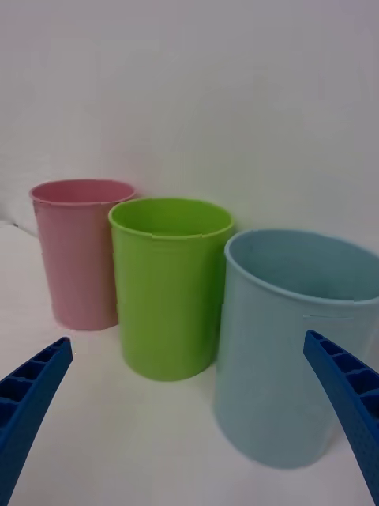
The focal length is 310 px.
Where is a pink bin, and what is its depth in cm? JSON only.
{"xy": [74, 229], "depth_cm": 43.1}
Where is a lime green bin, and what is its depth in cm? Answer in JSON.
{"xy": [170, 271], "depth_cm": 35.2}
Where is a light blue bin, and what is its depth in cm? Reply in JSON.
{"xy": [266, 396], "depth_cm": 30.0}
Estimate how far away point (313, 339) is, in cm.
13.4
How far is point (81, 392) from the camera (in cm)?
40.5
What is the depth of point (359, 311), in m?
0.237
